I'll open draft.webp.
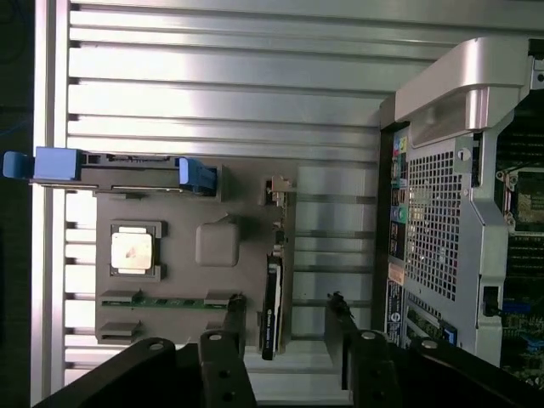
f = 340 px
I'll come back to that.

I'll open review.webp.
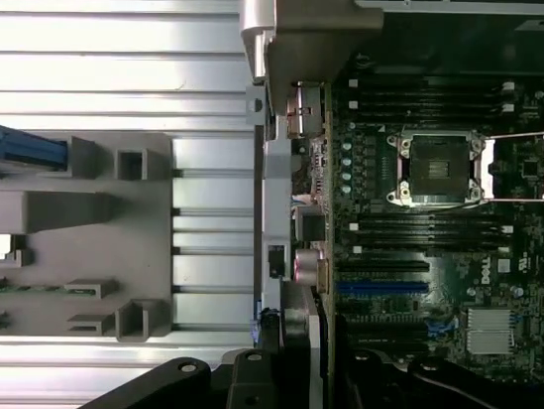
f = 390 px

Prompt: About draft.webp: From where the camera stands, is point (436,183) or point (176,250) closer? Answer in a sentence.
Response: That would be point (436,183).

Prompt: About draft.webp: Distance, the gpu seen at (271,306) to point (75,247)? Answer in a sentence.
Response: My estimate is 23.7 centimetres.

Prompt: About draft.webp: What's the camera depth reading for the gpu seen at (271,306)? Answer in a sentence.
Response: Its depth is about 29.8 centimetres.

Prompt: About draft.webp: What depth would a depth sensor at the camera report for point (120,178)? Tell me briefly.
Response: 21.7 centimetres.

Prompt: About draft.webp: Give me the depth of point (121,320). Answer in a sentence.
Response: Point (121,320) sits about 36.8 centimetres away.

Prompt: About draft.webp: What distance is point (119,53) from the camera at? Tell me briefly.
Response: Close to 36.9 centimetres.

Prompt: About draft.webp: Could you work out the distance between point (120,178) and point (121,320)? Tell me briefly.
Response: About 21.9 centimetres apart.

